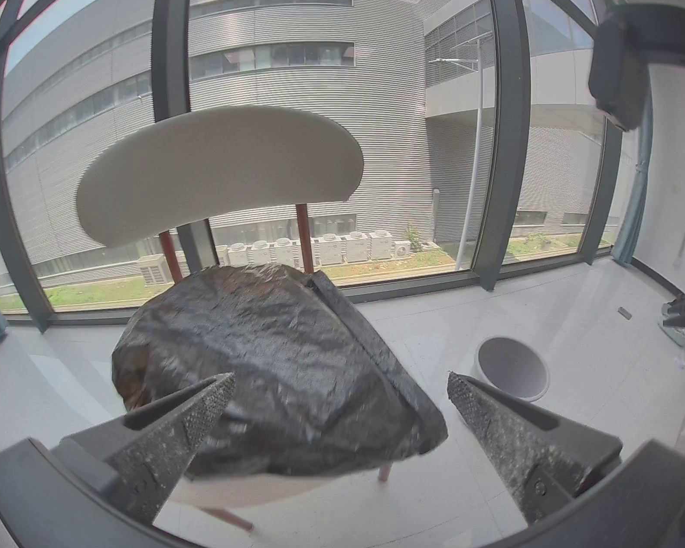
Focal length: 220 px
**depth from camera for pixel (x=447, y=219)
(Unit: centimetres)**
107.1 centimetres

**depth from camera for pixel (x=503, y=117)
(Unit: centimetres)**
81.1 centimetres

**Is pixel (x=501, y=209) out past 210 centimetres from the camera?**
No

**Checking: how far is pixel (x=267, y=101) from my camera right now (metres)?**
0.653 metres

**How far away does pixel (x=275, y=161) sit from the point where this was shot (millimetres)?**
308 millimetres

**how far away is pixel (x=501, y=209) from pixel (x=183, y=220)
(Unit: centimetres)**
129.2 centimetres

